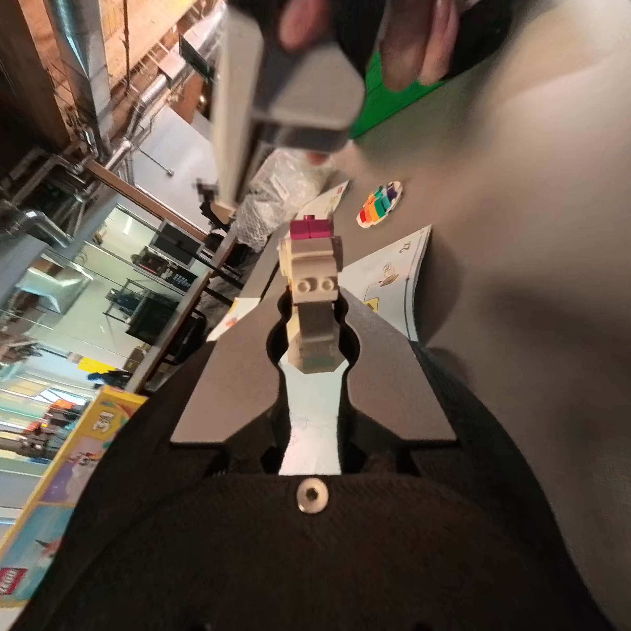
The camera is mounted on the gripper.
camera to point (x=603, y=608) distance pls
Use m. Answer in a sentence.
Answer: I'd estimate 0.081 meters.
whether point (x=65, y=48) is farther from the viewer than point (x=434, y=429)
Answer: Yes
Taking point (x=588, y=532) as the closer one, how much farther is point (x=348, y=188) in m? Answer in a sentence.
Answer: Point (x=348, y=188) is farther by 0.343 meters.
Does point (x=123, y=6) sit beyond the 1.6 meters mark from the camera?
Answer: Yes
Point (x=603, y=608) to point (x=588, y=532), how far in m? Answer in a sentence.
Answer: I get 0.019 meters.
